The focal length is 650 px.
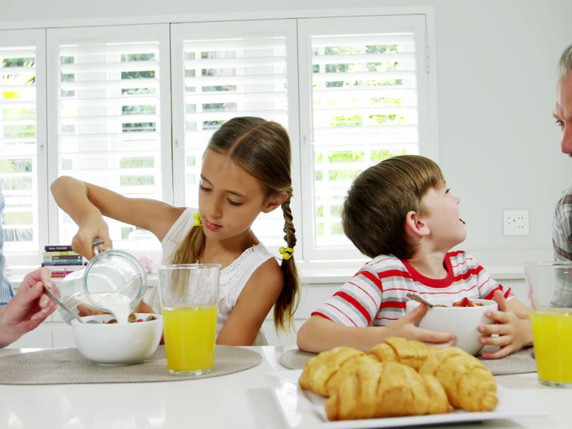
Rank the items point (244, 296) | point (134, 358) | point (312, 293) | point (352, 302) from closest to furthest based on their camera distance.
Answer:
point (134, 358), point (352, 302), point (244, 296), point (312, 293)

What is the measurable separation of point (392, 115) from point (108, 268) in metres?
2.28

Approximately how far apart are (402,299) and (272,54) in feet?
6.93

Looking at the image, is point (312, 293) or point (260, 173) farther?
point (312, 293)

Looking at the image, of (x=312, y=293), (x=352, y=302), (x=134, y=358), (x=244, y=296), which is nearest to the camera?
(x=134, y=358)

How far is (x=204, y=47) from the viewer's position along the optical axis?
10.3 feet

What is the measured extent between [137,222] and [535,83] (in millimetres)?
2045

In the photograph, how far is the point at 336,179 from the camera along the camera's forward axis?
310cm

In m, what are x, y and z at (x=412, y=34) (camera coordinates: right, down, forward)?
(0.60, -0.85, 3.08)

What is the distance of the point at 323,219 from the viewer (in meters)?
3.09

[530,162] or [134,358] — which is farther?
[530,162]

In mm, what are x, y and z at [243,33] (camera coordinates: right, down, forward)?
(-202, -863, 3120)

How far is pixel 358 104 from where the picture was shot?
312cm

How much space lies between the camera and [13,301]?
132 centimetres

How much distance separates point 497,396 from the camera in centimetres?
72

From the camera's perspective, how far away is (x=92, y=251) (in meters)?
1.23

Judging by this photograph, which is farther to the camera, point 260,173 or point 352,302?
point 260,173

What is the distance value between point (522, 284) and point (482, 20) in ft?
4.14

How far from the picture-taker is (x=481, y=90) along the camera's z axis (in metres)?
3.06

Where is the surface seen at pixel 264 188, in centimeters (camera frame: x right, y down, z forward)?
(-5, -6, 162)

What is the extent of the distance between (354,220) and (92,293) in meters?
0.59

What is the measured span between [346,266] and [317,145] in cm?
59

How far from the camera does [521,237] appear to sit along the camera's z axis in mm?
3029
